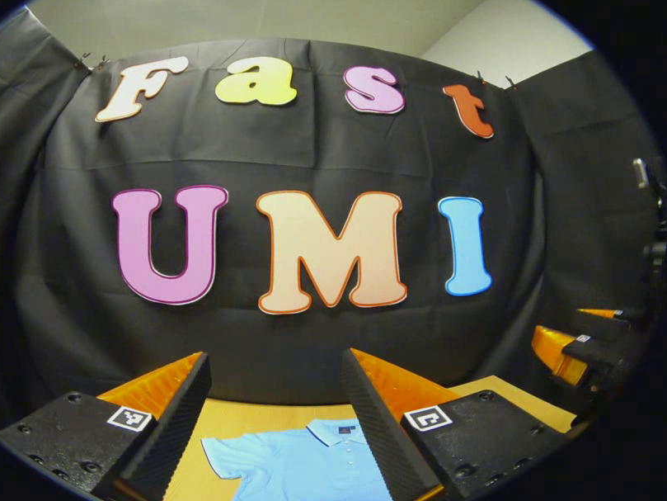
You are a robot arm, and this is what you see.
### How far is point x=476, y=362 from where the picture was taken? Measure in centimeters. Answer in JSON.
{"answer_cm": 66.4}

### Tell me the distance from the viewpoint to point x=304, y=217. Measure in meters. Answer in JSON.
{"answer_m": 0.573}

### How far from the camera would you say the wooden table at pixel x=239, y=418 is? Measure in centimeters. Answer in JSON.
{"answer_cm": 47.8}

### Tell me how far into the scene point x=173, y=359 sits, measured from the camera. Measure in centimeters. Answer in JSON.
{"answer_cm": 51.3}

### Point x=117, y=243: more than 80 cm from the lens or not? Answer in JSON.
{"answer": false}

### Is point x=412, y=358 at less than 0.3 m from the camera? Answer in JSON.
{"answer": false}

